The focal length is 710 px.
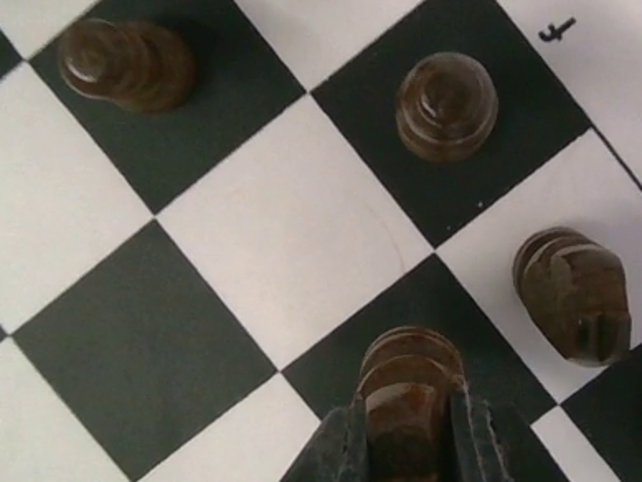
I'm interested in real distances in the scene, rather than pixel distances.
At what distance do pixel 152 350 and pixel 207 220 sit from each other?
0.027 m

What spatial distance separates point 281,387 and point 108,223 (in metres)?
0.045

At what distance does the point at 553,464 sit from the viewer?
2.89 inches

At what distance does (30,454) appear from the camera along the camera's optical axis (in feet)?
0.484

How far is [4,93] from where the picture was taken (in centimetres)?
13.9

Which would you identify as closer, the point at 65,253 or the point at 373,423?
the point at 373,423

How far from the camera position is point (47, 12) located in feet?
0.444

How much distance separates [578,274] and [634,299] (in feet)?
0.130

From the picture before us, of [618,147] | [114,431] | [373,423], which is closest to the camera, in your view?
[373,423]

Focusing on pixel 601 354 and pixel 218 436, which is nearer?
pixel 601 354

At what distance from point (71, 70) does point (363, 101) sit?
0.049 meters

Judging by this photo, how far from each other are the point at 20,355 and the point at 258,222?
0.174ft

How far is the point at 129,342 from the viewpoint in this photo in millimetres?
141

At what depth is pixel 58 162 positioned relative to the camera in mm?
139

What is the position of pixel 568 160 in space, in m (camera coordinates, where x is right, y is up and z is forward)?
(0.045, 0.015, 0.124)

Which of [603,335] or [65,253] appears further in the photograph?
[65,253]

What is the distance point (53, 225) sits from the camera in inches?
5.54

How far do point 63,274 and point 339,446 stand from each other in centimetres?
8.0

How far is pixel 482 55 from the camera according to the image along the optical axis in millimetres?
124

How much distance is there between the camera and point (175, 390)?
141 millimetres

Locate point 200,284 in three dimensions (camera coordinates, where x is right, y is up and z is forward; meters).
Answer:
(-0.022, -0.008, 0.138)

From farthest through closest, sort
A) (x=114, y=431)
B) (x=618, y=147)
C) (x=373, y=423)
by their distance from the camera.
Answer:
(x=114, y=431) → (x=618, y=147) → (x=373, y=423)

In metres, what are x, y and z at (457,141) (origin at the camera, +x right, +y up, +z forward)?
(0.019, 0.014, 0.095)
